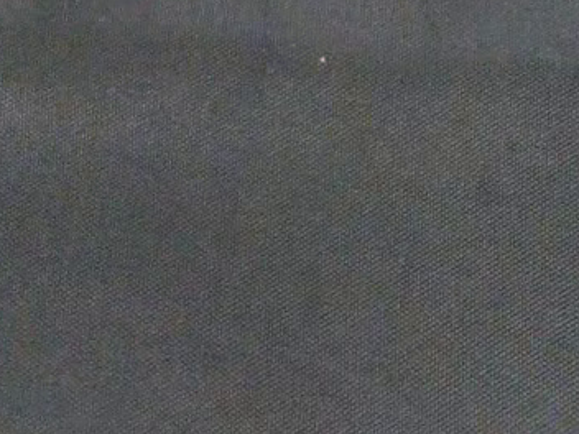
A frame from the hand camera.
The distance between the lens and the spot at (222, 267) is 19.1 centimetres.
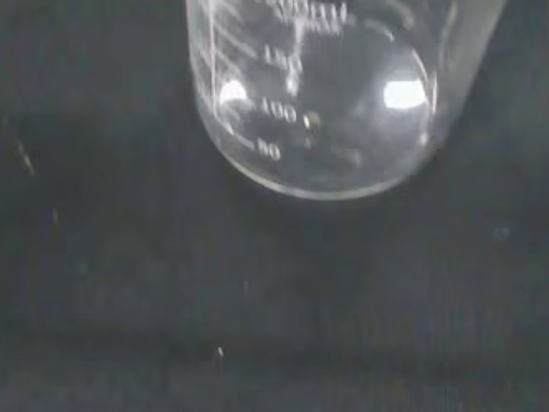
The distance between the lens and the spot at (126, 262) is 23.4 centimetres.
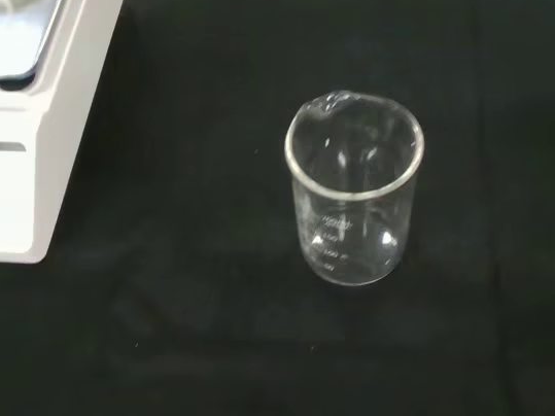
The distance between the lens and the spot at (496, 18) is 47.0 centimetres.
